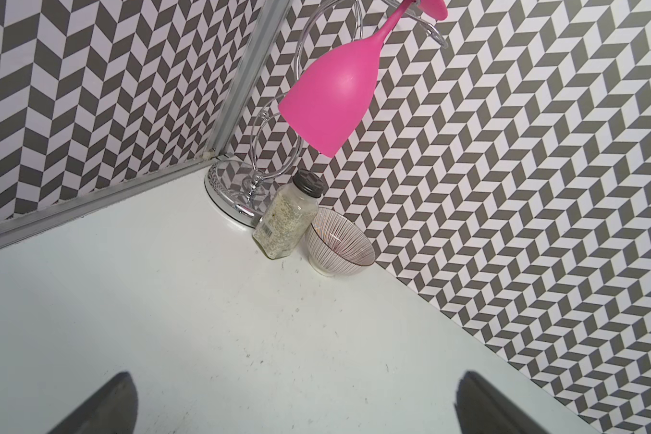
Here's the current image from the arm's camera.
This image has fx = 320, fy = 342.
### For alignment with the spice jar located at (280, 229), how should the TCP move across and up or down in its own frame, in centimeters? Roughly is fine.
1 centimeter to the left and 13 centimeters down

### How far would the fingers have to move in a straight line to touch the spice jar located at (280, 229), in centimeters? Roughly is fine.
33 centimeters

